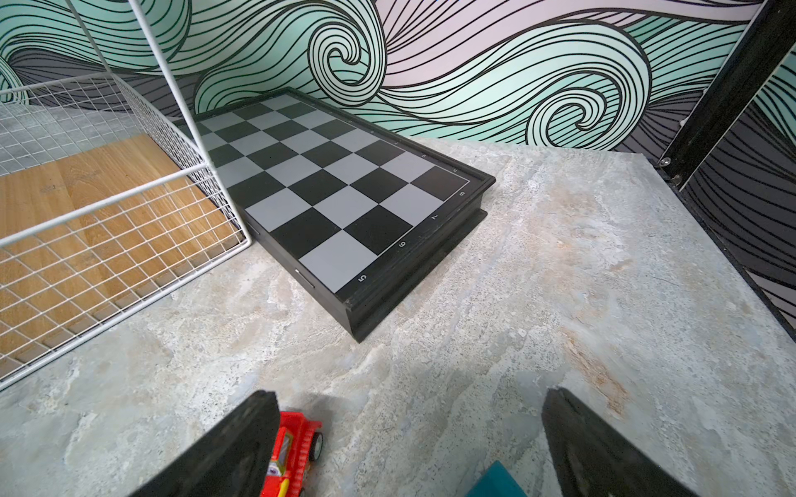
Query: Can you tell how far the toy car is from the camera?
A: 14.9 centimetres B: 24.9 centimetres
Result: A: 14.9 centimetres
Query: Can you tell how far the chessboard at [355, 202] is from the camera?
A: 25.3 centimetres B: 37.3 centimetres
Result: A: 25.3 centimetres
Query: Please report the left/right offset of the chessboard from the gripper.
A: left: 4.4 centimetres B: right: 4.4 centimetres
Result: A: left: 4.4 centimetres
